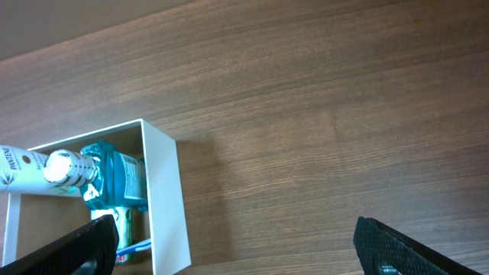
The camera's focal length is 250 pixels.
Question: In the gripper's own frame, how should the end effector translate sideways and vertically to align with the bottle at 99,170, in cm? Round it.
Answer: 15 centimeters to the left; 7 centimeters down

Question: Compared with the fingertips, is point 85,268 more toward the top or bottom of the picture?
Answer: bottom

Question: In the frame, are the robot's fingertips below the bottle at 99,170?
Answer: yes

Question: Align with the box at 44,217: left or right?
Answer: left

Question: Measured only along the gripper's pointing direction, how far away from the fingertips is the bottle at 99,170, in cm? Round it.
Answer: 14 centimeters

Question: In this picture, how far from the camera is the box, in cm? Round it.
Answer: 34 centimeters

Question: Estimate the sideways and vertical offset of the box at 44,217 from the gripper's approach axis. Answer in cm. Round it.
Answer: 28 centimeters to the left; 17 centimeters down

